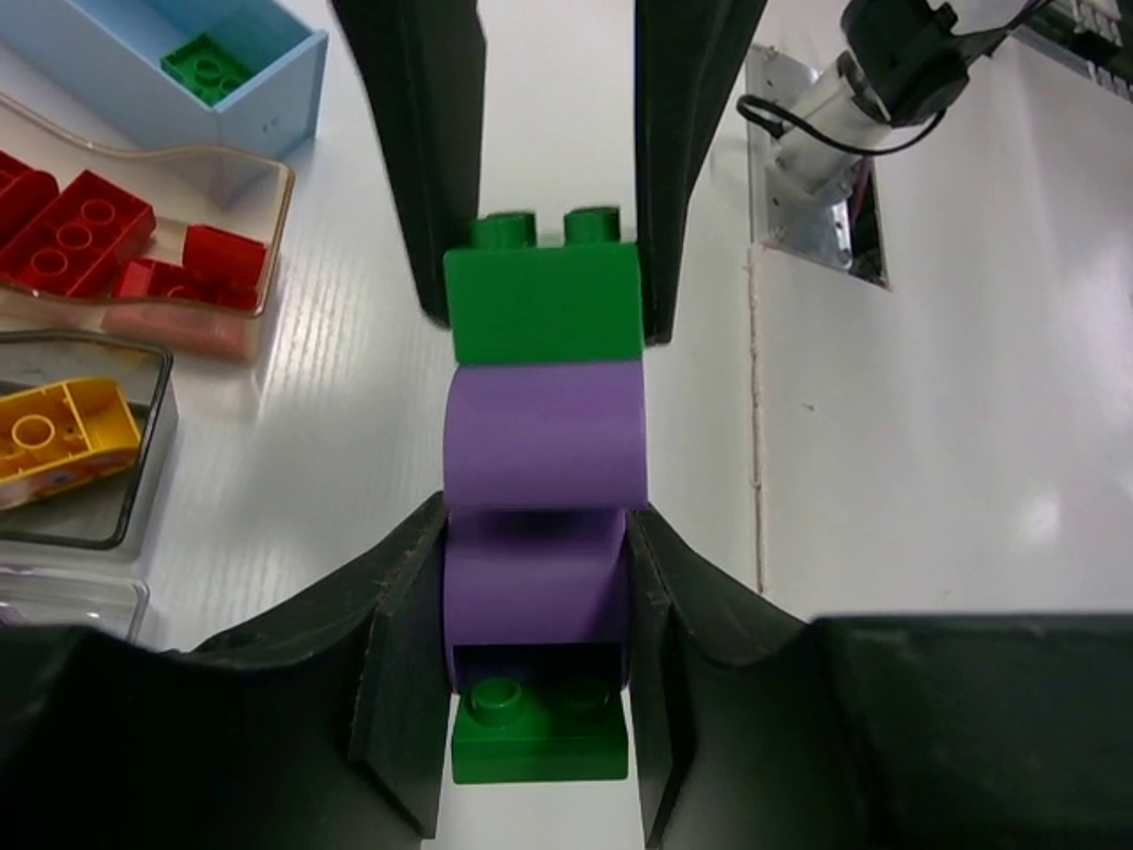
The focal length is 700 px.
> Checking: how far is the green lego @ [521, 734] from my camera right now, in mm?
Its depth is about 122 mm.
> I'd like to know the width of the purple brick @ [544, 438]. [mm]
roughly 32 mm
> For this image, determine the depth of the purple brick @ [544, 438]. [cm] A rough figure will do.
I'd say 11 cm.
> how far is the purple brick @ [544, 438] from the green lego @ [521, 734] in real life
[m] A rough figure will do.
It's about 0.05 m.
